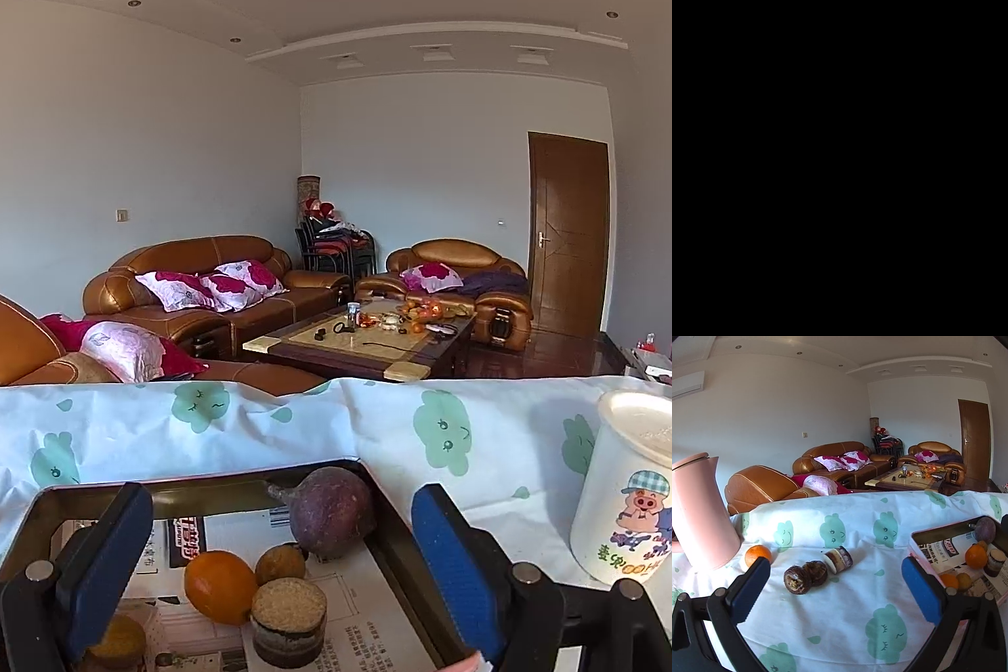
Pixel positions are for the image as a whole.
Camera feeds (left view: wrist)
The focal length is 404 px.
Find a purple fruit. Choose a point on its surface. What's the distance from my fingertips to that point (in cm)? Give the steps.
Where the fingertips would meet: at (283, 491), depth ≈ 12.9 cm
Purple fruit: at (332, 512), depth ≈ 19.9 cm
Forward = object depth - fingertip depth = 19.9 - 12.9 = 7.0 cm
Right of the fingertips ≈ 2.6 cm
Down from the fingertips ≈ 3.1 cm
Straight-line distance = √(forward² + right² + down²) = √(7.0² + 2.6² + 3.1²) = 8.1 cm
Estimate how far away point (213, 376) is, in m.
1.524
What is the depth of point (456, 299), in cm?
292.7
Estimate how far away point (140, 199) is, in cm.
266.9
